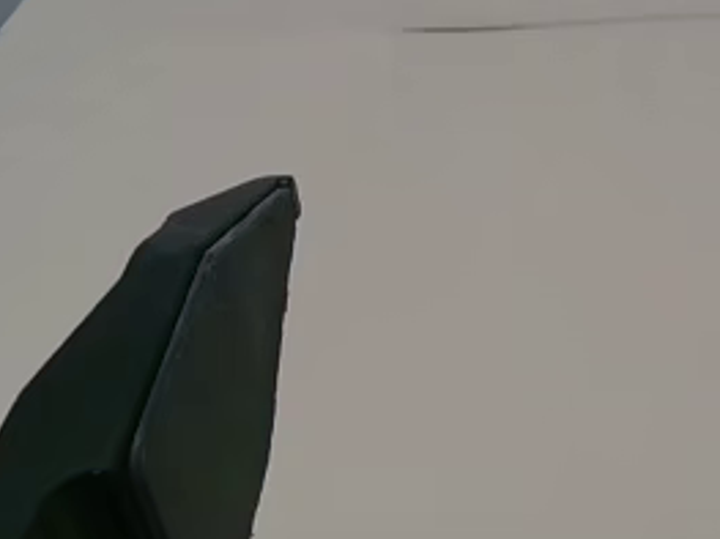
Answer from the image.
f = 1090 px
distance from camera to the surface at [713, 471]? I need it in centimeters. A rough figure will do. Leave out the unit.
23

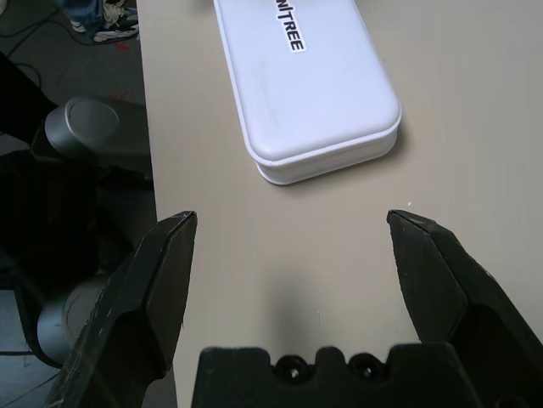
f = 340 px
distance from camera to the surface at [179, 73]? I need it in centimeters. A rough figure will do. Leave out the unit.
25

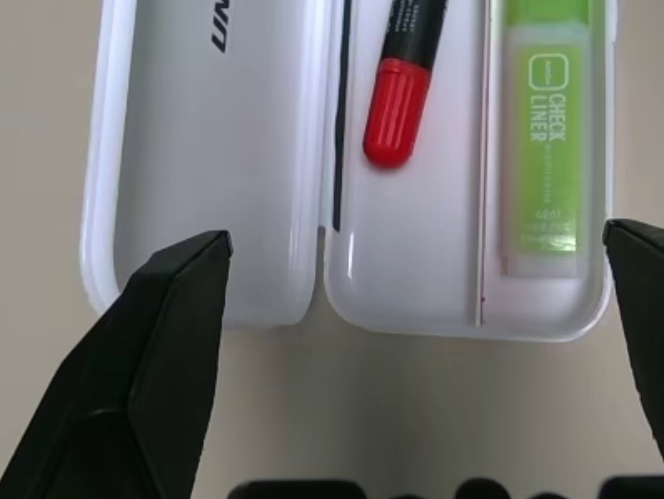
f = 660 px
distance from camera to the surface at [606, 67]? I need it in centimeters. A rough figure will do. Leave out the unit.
20

